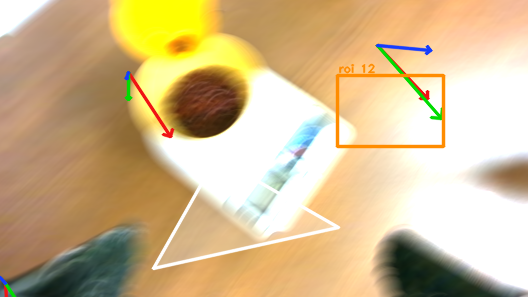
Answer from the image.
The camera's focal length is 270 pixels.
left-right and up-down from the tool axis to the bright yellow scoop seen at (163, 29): 8 centimetres to the left; 6 centimetres up
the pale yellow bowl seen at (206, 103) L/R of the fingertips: left
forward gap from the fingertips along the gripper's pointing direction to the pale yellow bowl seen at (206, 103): 22 centimetres
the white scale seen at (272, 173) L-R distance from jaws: 1 centimetre to the right
